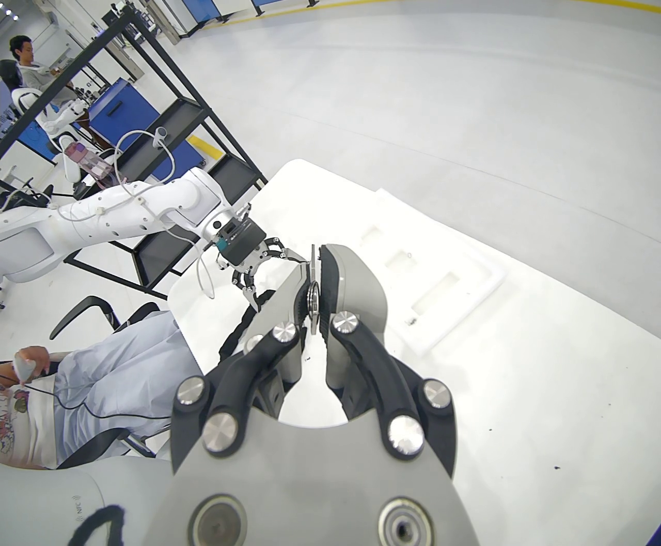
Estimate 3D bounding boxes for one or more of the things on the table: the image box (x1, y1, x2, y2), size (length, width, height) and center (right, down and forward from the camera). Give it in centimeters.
1. white foam tray: [349, 189, 506, 356], [28.9, 20.7, 3.6], [14.5, -1.9, 48.7] cm

